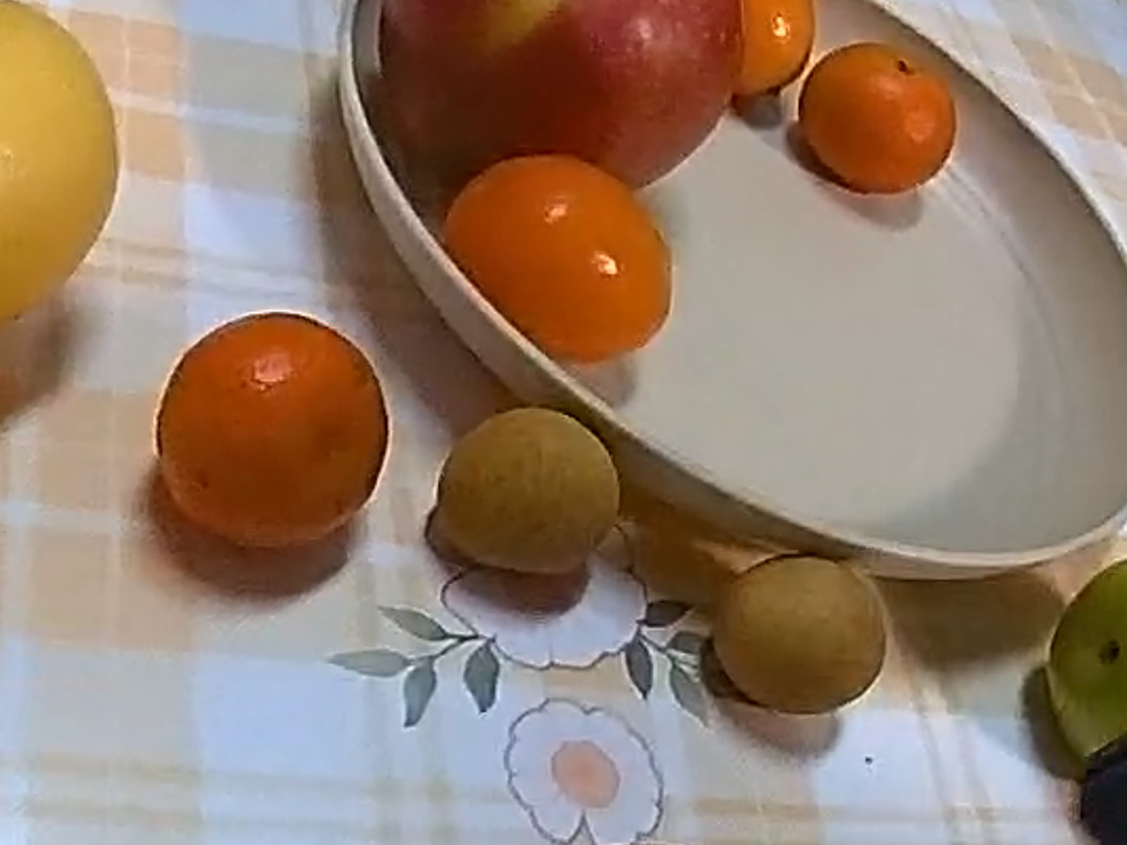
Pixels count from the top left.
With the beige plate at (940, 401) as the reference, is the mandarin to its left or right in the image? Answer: left
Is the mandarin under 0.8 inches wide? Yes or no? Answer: No.
